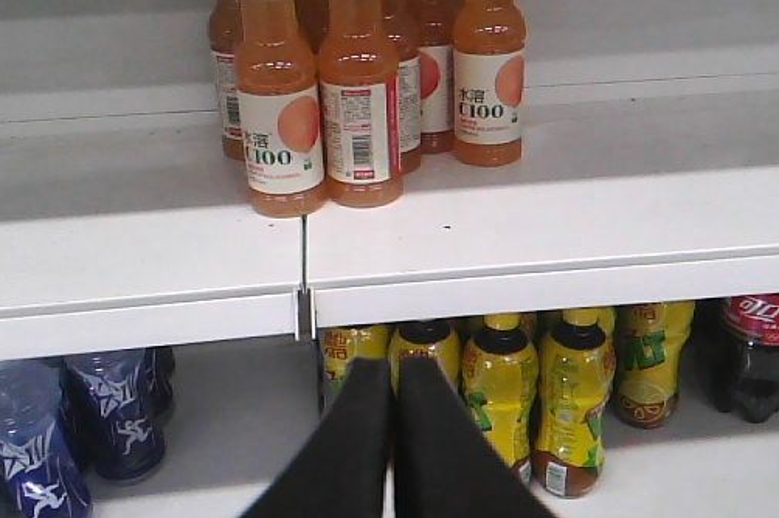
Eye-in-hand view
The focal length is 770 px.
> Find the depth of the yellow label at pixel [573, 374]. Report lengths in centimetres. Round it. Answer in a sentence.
From the lens, the yellow label at pixel [573, 374] is about 67 centimetres away.
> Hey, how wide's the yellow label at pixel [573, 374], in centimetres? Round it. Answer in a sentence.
A gripper closing on the yellow label at pixel [573, 374] needs an opening of about 5 centimetres.
